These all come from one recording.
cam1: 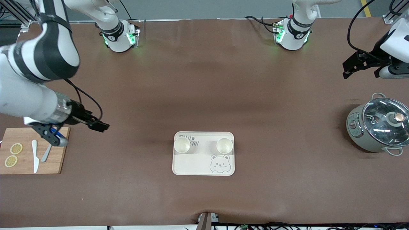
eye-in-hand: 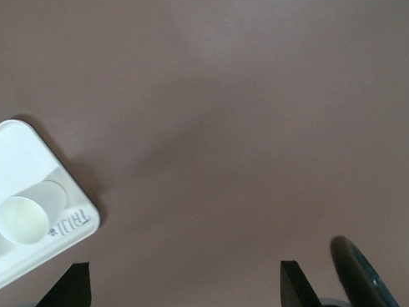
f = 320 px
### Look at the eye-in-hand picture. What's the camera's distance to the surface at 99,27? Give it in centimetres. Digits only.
44.3

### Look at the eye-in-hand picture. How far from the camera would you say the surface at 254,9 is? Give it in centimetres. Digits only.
42.6

